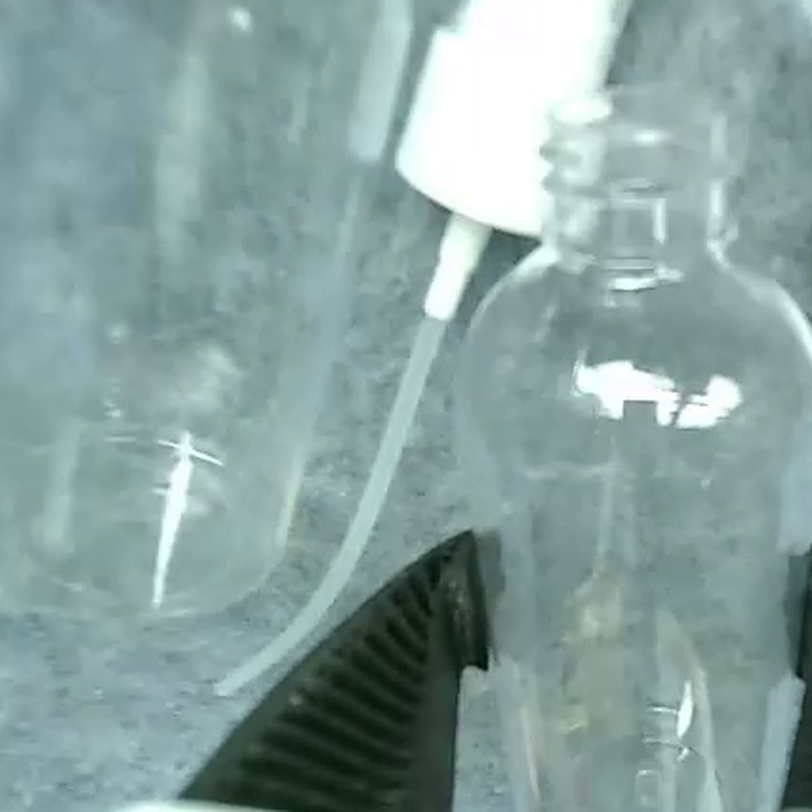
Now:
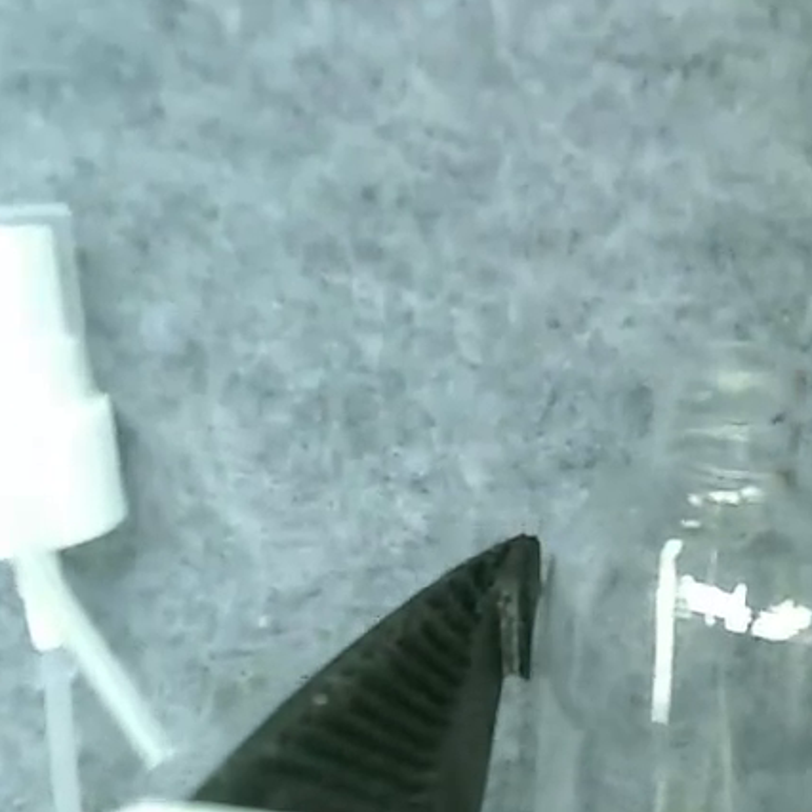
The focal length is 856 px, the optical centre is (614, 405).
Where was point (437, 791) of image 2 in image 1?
on the gripper
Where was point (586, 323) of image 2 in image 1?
out of view
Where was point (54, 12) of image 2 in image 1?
out of view
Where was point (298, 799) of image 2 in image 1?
on the gripper
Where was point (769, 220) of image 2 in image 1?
out of view
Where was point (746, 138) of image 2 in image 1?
out of view
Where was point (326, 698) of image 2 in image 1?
on the gripper
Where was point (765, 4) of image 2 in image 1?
out of view
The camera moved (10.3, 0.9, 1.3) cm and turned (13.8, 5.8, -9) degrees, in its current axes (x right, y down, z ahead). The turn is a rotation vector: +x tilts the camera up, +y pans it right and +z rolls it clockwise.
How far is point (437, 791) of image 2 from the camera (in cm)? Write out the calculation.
In image 1: it moves with the camera, so can't triangulate
Depth ≈ 8.2 cm
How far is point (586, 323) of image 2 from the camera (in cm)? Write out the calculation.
In image 1: out of view, so can't triangulate
Depth ≈ 11.9 cm
